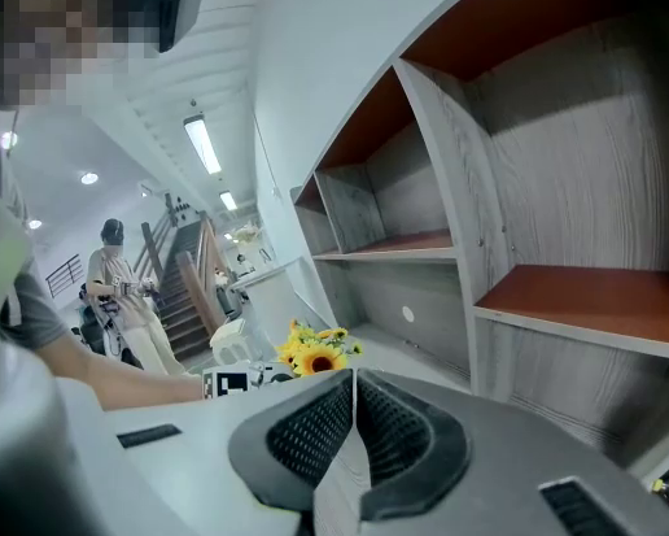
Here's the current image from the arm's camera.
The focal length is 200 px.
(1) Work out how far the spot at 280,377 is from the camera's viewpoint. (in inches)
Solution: 12.9 inches
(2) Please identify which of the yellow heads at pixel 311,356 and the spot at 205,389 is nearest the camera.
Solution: the spot at 205,389
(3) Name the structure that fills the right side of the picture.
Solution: It is a shelving unit with grey wood-grain panels and reddish-brown shelf surfaces.
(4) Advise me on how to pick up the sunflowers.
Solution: Grip them gently by the stems rather than the blooms, so the petals don't get crushed.
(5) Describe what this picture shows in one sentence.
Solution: A gripper's black, textured jaws point toward a bunch of yellow flowers beside grey wood-grain shelving, with a person's arm at the left and another person standing near a staircase in the background.
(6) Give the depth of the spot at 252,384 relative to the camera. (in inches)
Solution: 10.9 inches
